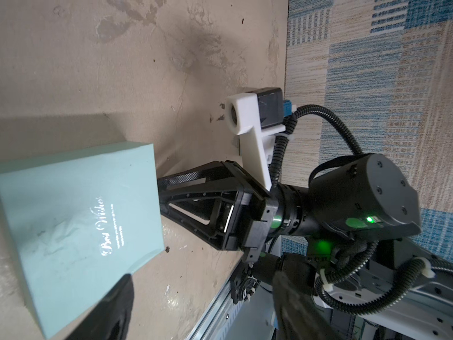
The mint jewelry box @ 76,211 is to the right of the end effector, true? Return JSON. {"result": false}
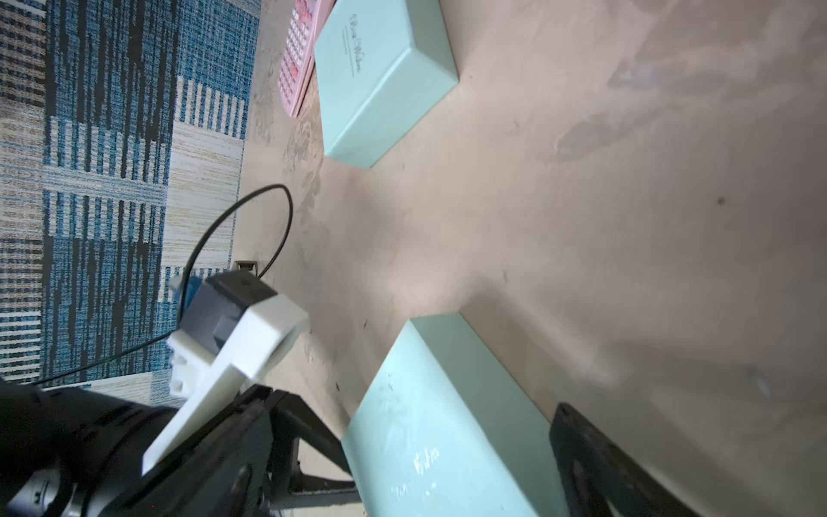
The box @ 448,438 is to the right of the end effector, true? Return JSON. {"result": true}
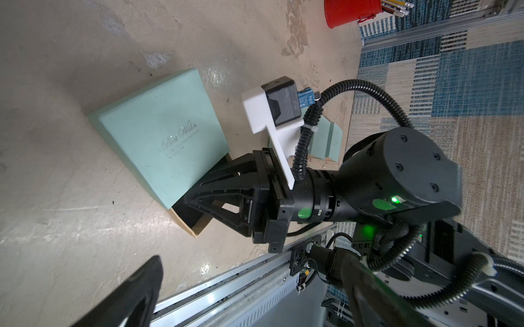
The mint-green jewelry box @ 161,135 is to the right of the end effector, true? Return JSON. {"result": false}
